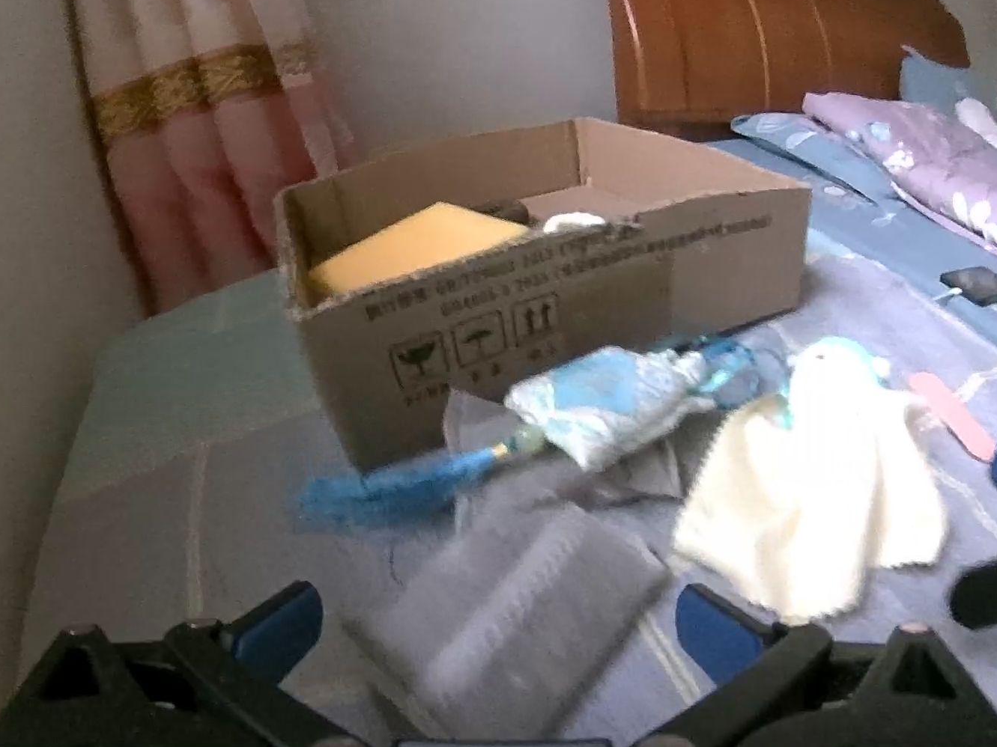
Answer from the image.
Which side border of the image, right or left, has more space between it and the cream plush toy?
left
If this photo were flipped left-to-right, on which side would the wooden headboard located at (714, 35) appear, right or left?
left
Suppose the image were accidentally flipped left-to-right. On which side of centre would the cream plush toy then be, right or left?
left
